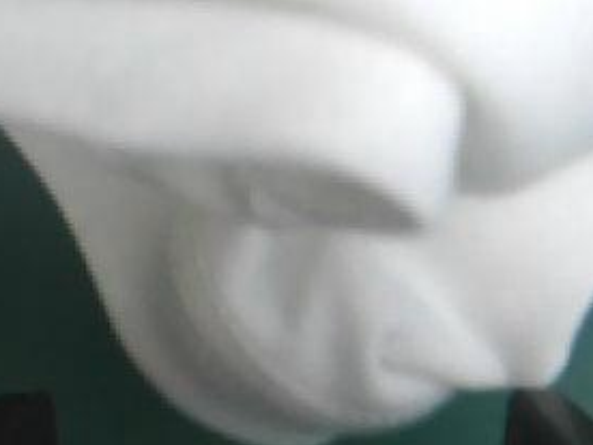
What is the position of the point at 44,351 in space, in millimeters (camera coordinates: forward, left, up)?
(158, 38, -19)

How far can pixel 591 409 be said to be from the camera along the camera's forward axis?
6.18 inches

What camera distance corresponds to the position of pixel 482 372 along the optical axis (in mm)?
126

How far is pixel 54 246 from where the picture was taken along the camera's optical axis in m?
0.154

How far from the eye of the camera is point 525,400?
11.7 cm

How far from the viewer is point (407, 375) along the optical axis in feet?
0.411

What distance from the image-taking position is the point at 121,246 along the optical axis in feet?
0.424

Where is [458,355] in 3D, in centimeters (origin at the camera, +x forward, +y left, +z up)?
(12.5, -1.9, -1.6)

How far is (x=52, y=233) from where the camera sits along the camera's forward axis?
153mm

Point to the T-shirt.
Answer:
(308, 304)

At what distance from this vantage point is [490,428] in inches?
6.23
